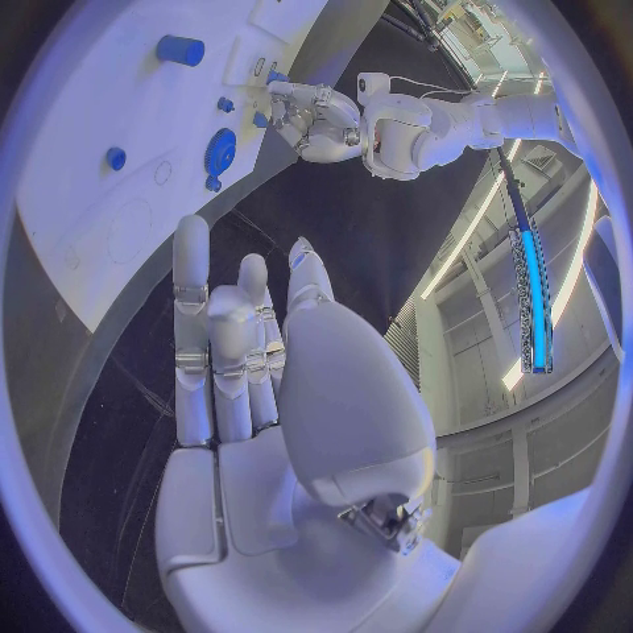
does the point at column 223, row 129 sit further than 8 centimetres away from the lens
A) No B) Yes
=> B
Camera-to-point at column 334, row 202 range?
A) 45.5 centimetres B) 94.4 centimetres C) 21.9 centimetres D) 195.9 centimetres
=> B
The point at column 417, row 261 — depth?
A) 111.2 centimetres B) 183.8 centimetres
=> A
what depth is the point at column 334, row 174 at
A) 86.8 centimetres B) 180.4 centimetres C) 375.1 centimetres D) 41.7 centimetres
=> A
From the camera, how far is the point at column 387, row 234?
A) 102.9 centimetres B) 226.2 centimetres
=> A
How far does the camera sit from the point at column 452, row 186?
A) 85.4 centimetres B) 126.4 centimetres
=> A
